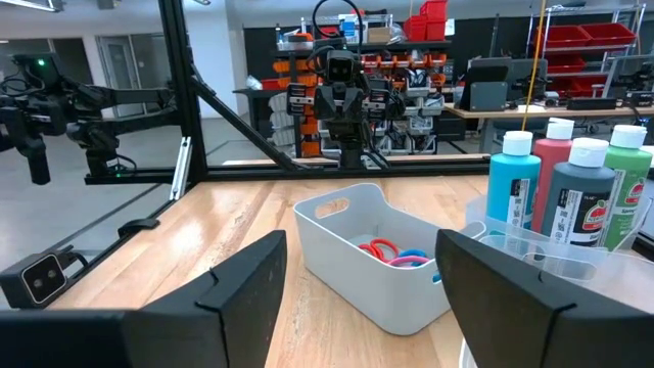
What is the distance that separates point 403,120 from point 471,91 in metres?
0.472

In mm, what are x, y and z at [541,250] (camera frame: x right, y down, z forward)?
(202, 62, 313)

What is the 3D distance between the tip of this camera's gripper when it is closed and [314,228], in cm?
25.9

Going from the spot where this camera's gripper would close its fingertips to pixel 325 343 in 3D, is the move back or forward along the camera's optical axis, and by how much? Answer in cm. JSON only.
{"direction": "forward", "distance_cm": 19.5}

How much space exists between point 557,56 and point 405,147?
2.477 metres

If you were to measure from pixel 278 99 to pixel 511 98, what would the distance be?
177.6cm

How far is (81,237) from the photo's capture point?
8.093 feet

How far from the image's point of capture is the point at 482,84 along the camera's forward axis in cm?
211.4

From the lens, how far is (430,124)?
225.7cm

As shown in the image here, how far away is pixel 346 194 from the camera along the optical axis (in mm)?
463

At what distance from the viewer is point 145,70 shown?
497.2cm

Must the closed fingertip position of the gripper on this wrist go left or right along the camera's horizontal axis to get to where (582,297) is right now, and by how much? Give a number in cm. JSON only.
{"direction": "right", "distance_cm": 3.7}

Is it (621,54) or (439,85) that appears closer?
(439,85)

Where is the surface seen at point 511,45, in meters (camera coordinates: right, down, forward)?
(2.289, -1.773, 4.123)

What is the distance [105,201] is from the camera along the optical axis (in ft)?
10.127

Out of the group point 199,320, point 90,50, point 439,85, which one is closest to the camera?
point 199,320

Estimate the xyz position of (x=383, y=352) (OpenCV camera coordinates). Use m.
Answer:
(0.048, 0.147, 0.293)

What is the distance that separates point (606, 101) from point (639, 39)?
2205 mm

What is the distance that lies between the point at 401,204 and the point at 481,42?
14.296ft

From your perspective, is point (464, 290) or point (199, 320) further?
point (464, 290)

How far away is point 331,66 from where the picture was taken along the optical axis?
589 mm

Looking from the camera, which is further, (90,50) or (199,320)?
(90,50)

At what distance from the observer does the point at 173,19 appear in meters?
0.656

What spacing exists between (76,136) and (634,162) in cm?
97.1

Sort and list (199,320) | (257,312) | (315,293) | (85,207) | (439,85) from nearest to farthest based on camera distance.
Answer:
(199,320) < (257,312) < (315,293) < (439,85) < (85,207)

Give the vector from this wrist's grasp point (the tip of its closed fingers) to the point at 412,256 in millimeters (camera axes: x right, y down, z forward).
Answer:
(89, 65, 288)

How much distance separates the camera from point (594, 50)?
3.436 m
